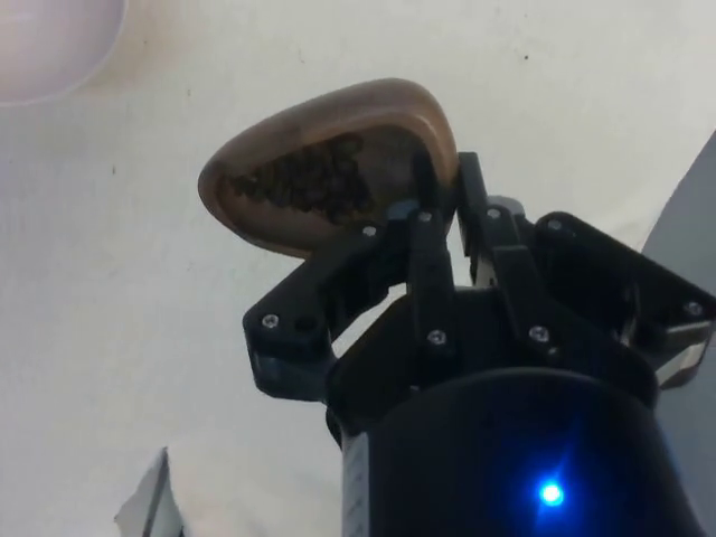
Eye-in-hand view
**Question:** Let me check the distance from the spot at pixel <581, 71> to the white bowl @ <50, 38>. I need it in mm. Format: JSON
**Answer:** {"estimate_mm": 368}

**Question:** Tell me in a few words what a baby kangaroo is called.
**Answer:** A joey

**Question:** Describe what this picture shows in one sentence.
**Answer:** A black robotic gripper with a glowing blue light holds the edge of a brown, teardrop-shaped dish containing small dark pieces above a pale surface.

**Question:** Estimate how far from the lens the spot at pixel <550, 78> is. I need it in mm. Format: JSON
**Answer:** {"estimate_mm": 514}

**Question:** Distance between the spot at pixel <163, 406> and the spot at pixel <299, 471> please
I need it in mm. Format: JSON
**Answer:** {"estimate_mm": 202}

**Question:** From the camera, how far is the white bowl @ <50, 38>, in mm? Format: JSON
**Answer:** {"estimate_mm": 349}

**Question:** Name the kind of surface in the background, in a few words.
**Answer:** A pale, off-white surface

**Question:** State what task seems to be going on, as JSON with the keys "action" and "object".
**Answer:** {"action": "gripping and moving or tipping", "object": "brown dish with small dark pieces inside"}

